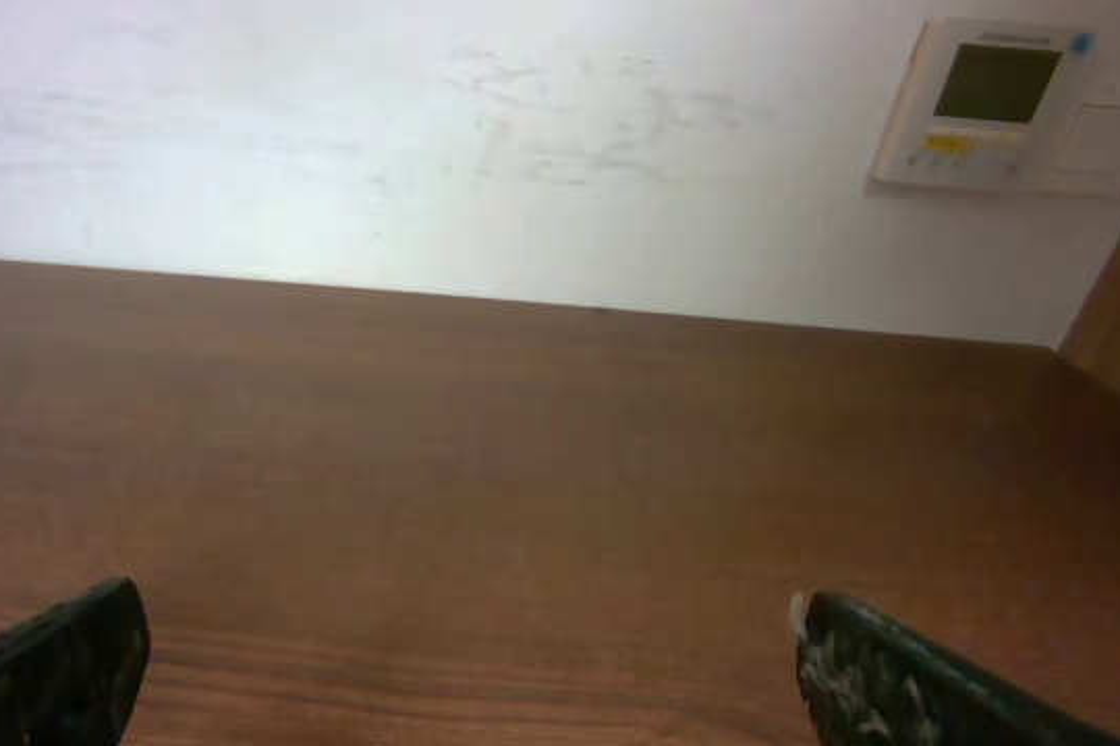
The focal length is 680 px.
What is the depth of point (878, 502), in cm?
41.0
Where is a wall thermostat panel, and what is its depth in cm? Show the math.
Position in the image: (1004, 104)
Opposite edges: (899, 97), (1072, 113)
Span in pixels = √((1072 - 899)² + (113 - 97)²) = 174 px
True span ≈ 14.5 cm
Distance from the camera = focal length × true span / span in pixels = 680 × 14.5 / 174 = 56.7 cm
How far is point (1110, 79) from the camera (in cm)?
53.4
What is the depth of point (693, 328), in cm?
61.5
